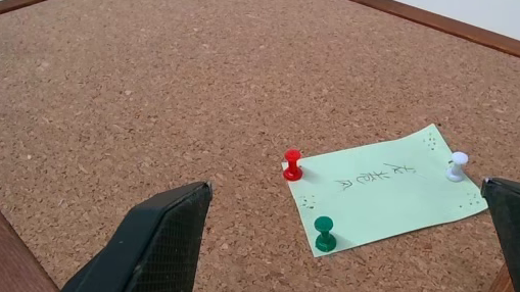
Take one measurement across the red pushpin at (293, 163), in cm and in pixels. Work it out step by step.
Actual span ≈ 1.4 cm
Endpoints: (293, 149), (293, 180)
Span in pixels = 180 - 149 = 31 px
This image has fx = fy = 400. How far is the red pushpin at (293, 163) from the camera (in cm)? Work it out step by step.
Distance = focal length × actual span / span in pixels = 400 × 1.4 / 31 = 18.1 cm
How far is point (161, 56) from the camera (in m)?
0.247
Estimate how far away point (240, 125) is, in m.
0.200
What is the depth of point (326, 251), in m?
0.148
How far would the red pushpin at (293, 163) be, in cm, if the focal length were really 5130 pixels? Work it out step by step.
Distance = focal length × actual span / span in pixels = 5130 × 1.4 / 31 = 231.7 cm
